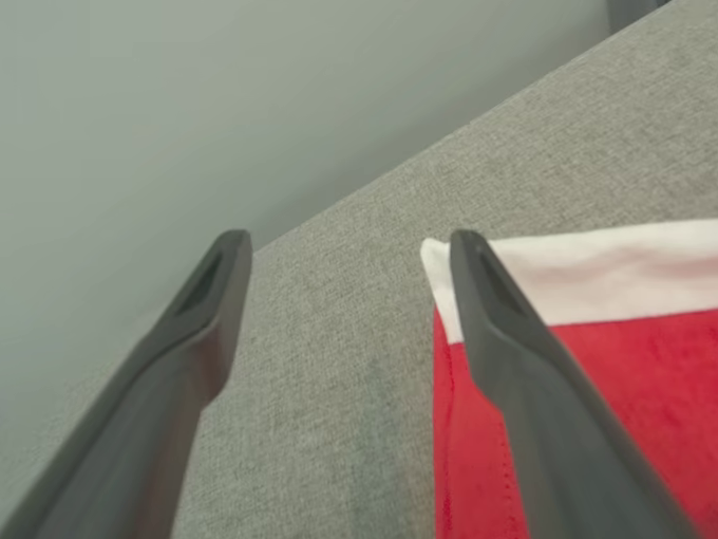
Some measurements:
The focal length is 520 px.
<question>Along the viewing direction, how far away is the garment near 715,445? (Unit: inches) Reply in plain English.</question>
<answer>Approximately 4.2 in.</answer>
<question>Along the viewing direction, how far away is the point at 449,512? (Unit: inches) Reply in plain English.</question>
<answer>Approximately 5.0 in.</answer>
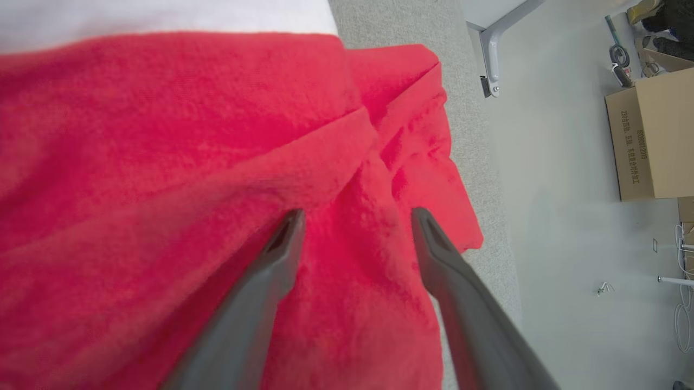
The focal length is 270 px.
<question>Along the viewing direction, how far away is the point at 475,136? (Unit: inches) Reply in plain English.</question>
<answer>Approximately 8.7 in.</answer>
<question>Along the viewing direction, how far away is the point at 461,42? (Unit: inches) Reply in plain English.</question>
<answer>Approximately 9.1 in.</answer>
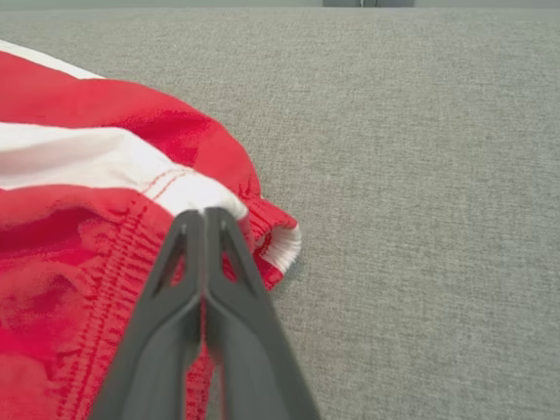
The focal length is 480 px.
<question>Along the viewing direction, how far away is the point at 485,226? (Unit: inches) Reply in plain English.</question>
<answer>Approximately 8.4 in.</answer>
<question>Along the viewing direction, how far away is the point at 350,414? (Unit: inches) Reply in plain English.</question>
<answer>Approximately 6.7 in.</answer>
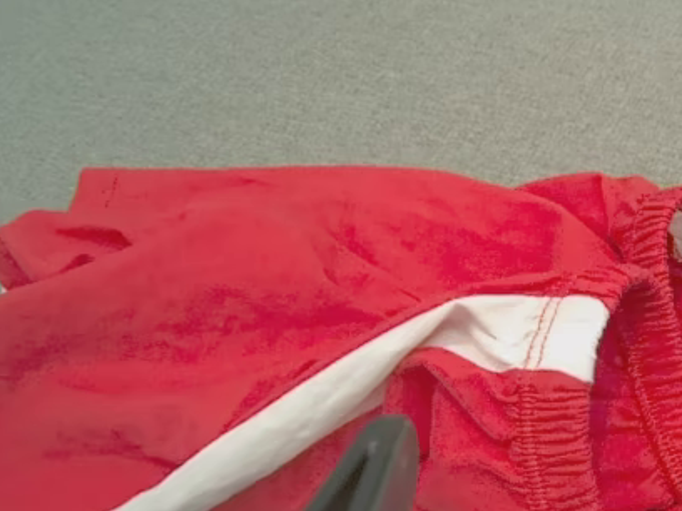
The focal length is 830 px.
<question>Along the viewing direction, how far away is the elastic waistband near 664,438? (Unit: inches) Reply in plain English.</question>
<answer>Approximately 8.2 in.</answer>
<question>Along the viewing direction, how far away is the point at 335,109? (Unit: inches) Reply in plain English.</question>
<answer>Approximately 16.1 in.</answer>
